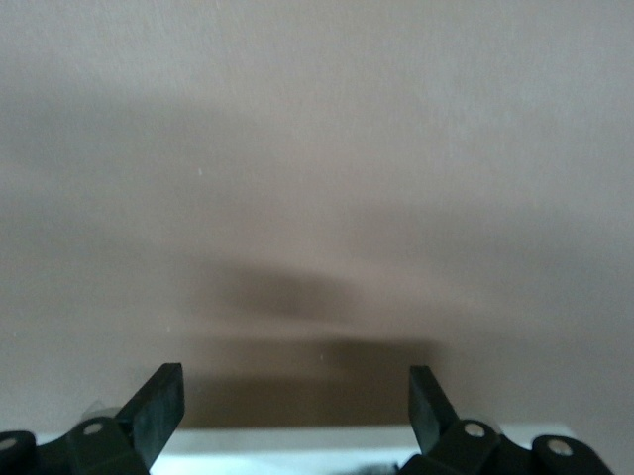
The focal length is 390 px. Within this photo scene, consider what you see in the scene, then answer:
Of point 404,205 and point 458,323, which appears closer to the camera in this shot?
point 404,205

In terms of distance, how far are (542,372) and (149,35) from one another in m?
0.290

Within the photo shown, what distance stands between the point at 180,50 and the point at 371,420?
0.791 feet

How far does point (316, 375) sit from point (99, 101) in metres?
0.195

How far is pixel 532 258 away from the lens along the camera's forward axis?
21.4 cm

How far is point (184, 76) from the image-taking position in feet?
0.618

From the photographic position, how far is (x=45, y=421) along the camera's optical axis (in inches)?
9.97

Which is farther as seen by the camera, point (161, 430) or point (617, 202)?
point (617, 202)

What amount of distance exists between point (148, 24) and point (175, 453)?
9.05 inches

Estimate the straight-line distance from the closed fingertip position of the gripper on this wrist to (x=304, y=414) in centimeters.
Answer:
9.8

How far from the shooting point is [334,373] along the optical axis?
239mm

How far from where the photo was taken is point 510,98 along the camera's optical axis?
18.8 centimetres

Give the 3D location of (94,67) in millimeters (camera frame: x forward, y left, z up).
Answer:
(188, 111, 86)

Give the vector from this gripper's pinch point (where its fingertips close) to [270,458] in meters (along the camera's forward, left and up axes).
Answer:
(0.054, 0.018, -0.062)

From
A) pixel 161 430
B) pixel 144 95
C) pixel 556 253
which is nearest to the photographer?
pixel 161 430

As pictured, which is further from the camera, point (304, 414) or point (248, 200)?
point (304, 414)

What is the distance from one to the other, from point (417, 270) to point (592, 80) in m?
0.127

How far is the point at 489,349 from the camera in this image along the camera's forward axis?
0.232 meters

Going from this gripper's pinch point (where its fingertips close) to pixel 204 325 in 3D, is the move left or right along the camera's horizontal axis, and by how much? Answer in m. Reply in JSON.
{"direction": "left", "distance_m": 0.059}

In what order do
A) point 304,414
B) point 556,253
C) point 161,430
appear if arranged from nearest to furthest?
point 161,430 < point 556,253 < point 304,414

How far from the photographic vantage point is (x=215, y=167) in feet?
0.661

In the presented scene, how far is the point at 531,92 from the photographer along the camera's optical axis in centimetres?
18.7

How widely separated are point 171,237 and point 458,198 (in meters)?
0.158

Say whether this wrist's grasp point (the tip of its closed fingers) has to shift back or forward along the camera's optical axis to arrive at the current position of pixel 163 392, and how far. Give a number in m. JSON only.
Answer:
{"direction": "back", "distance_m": 0.032}

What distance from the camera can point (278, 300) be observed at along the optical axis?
0.224m

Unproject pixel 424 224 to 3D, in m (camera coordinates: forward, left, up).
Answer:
(0.209, -0.057, 0.010)

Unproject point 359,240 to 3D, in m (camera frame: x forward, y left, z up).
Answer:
(0.212, -0.021, 0.000)
